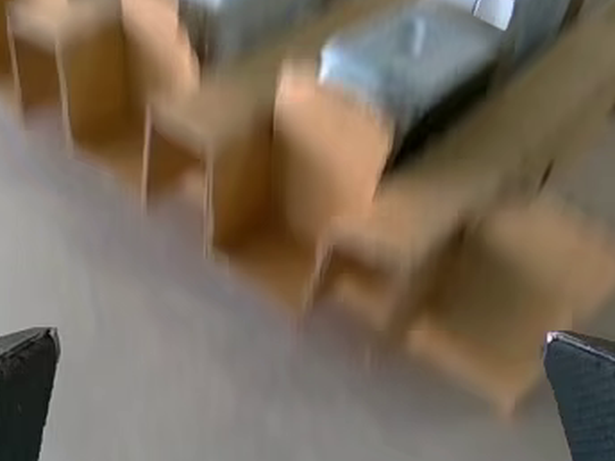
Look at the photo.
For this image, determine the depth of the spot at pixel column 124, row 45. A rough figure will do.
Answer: About 0.17 meters
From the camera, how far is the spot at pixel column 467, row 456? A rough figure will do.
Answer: About 0.14 meters
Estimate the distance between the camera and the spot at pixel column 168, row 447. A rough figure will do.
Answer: About 0.12 meters
